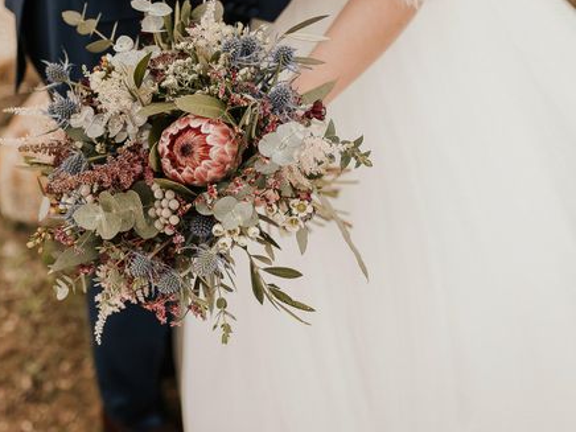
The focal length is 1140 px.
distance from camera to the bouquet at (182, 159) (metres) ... 1.068
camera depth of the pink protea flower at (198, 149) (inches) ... 41.7
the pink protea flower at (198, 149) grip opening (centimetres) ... 7.5
